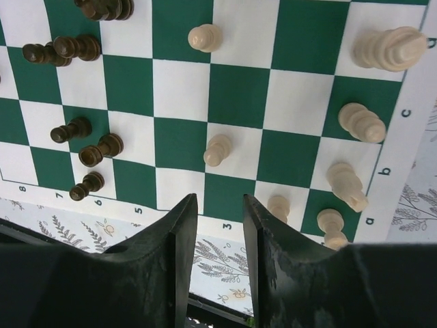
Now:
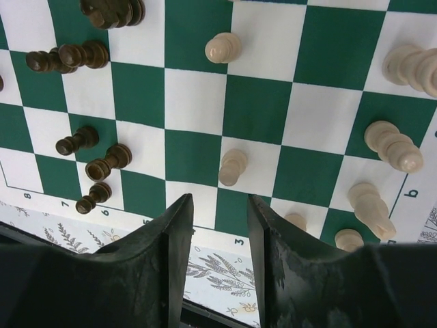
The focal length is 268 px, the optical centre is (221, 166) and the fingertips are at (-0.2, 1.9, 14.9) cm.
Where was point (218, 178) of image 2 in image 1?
[205, 164]
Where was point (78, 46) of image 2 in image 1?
[72, 38]
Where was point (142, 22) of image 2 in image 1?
[131, 16]
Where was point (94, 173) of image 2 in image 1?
[87, 159]
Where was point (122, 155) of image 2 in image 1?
[114, 143]
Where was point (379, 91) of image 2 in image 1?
[349, 75]
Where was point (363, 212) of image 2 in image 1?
[339, 187]
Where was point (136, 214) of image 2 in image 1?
[128, 203]
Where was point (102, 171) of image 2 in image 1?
[95, 156]
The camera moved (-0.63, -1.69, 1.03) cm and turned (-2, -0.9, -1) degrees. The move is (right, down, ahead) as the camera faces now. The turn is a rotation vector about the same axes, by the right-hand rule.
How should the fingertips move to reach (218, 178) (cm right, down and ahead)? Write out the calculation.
Match in image 1: (205, 164)
Lens distortion: small
Without the rotation = (205, 164) rotated by (2, 0.9, 1) degrees = (209, 154)
Disparity in y = 154 - 178 = -24 px
Pixels from centre = 154 - 166 = -12 px
Depth = (focal length × move down - pixels from centre × move ahead) / disparity = (268 × (-1.69) - (-12) × 1.03) / (-24) = (-452.92 - (-12.36)) / (-24) = -440.56 / (-24) = 18.4 cm
Right of the camera = (x - centre x) × depth / focal length = (218 - 221) × 18.4 / 268 = -0.2 cm
Down from the camera = (y - centre y) × depth / focal length = (178 - 166) × 18.4 / 268 = 0.8 cm
From the fingertips = (right, down, depth) - fingertips = (-0.2, 0.8, 18.4) - (-0.2, 1.9, 14.9) = (0.0, -1.1, 3.5) cm
If I closed now, would that point be between the fingertips? no
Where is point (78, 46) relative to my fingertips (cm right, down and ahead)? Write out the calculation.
Match in image 1: (72, 38)
Lens distortion: small
Without the rotation = (72, 38) rotated by (2, 0.9, 1) degrees = (77, 25)
Disparity in y = 25 - 46 = -21 px
Pixels from centre = 25 - 166 = -141 px
Depth = (focal length × move down - pixels from centre × move ahead) / disparity = (268 × (-1.69) - (-141) × 1.03) / (-21) = (-452.92 - (-145.23)) / (-21) = -307.69 / (-21) = 14.7 cm
Right of the camera = (x - centre x) × depth / focal length = (78 - 221) × 14.7 / 268 = -7.8 cm
Down from the camera = (y - centre y) × depth / focal length = (46 - 166) × 14.7 / 268 = -6.6 cm
From the fingertips = (right, down, depth) - fingertips = (-7.8, -6.6, 14.7) - (-0.2, 1.9, 14.9) = (-7.6, -8.5, -0.2) cm
If I closed now, would that point be between the fingertips? no
